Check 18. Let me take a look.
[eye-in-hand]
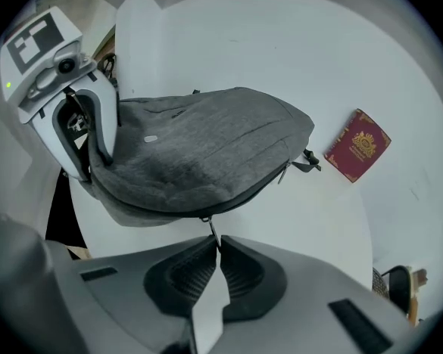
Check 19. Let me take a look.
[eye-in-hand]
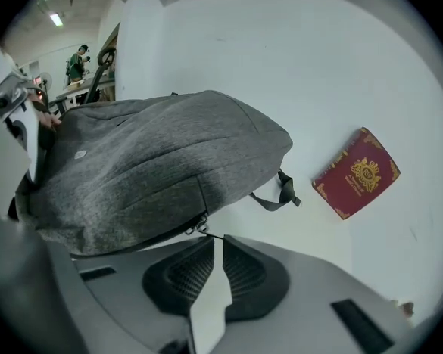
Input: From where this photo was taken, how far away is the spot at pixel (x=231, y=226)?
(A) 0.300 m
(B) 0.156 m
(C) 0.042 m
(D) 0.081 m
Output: (B)
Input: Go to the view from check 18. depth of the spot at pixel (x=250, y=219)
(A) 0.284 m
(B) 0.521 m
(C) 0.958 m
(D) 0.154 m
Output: (D)
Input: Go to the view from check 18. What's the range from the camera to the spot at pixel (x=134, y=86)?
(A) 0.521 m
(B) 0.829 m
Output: (A)
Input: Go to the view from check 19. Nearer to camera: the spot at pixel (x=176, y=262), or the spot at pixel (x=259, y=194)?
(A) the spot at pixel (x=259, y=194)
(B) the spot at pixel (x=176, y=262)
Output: (B)
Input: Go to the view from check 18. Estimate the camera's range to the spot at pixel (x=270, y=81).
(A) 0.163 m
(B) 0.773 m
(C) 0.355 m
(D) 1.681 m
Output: (C)
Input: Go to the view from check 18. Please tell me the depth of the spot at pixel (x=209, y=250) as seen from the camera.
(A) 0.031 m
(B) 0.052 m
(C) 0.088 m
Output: (C)
